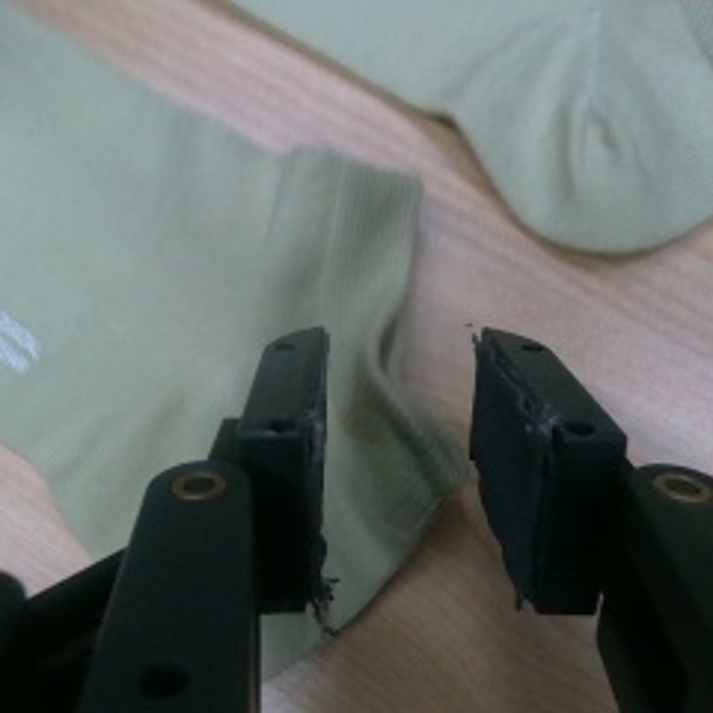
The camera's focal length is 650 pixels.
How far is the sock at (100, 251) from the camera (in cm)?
14.1
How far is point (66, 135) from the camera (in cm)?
14.7
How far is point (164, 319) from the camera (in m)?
0.123
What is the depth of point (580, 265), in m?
0.131
